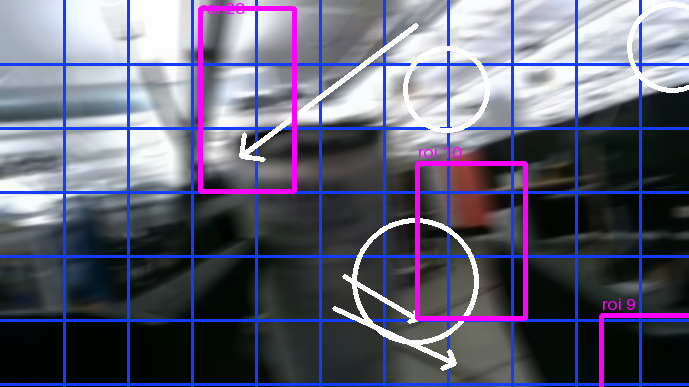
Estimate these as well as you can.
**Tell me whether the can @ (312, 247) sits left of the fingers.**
yes

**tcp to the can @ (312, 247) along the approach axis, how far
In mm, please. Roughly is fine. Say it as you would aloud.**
thirteen millimetres

